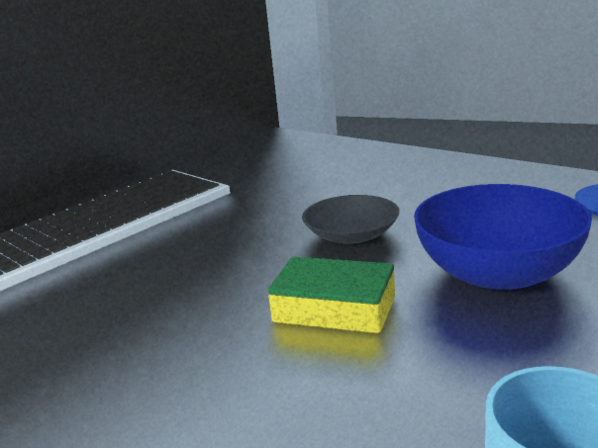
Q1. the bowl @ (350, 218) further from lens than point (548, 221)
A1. yep

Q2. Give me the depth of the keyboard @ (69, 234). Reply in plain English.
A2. About 79.8 cm from the camera.

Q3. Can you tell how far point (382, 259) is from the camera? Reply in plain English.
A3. Looks like 70.0 cm.

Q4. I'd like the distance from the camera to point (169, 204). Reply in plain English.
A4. 86.1 cm, roughly.

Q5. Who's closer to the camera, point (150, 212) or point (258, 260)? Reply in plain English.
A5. The nearer one is point (258, 260).

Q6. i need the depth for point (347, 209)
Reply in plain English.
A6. It's about 79.9 cm away.

